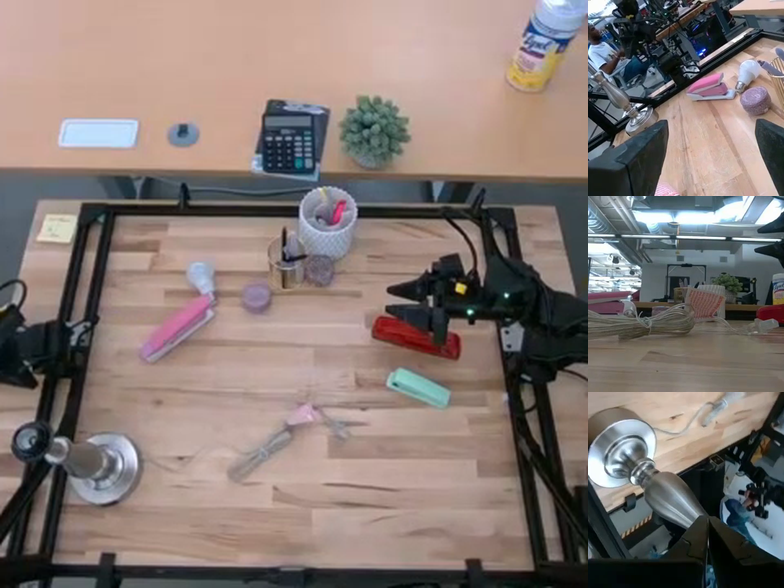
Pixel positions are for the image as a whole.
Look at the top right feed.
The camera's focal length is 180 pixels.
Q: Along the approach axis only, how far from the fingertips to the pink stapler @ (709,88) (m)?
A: 0.379 m from the fingertips.
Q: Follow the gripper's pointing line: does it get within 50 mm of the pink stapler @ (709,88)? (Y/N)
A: N
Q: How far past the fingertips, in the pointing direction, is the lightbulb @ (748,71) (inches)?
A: About 14.2 in.
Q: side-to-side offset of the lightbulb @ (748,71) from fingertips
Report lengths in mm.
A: I'd say 123 mm to the right.
